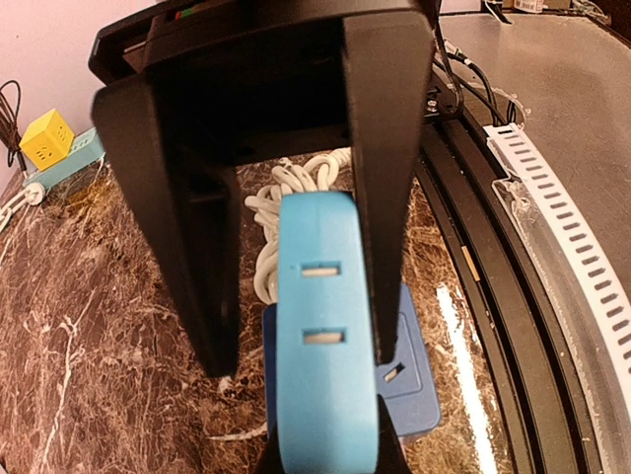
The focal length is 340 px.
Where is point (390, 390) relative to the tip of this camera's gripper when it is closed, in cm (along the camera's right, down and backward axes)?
(2.5, -0.4, -1.0)

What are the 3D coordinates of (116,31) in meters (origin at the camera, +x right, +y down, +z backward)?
(-0.055, -0.060, -0.075)

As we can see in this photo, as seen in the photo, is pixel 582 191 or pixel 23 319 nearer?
pixel 582 191

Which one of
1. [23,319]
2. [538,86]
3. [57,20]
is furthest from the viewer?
[57,20]

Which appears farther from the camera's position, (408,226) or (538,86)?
(538,86)

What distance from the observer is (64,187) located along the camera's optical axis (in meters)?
0.408

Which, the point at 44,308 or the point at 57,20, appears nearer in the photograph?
the point at 44,308

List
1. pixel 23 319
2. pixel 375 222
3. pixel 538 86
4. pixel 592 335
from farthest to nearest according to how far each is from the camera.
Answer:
pixel 538 86, pixel 23 319, pixel 592 335, pixel 375 222

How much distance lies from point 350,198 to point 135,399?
23.4 cm

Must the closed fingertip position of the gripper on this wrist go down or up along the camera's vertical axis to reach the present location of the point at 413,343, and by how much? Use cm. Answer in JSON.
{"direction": "up", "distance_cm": 1.8}

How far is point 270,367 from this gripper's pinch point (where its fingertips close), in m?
0.028

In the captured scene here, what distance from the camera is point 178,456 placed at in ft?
0.594

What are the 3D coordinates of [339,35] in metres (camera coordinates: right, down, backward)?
(0.007, -0.047, -0.069)

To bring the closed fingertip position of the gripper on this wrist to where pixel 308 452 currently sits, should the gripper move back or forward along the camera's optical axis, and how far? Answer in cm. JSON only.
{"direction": "back", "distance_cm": 4.3}

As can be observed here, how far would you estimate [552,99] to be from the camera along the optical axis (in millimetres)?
299

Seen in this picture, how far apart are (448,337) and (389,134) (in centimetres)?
17.0

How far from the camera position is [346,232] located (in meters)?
0.065

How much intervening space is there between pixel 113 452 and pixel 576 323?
0.338 m

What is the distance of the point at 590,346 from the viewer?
16.0 centimetres

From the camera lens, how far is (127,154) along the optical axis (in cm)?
7.0

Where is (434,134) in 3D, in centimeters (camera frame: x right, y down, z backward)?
(12.2, -9.9, -30.0)

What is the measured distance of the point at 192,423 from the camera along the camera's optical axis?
0.638ft

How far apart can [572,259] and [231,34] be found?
258mm

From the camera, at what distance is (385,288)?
7.0 centimetres

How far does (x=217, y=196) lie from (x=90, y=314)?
25.3 cm

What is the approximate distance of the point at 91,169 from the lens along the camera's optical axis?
1.356 feet

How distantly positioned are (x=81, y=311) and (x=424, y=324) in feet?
0.976
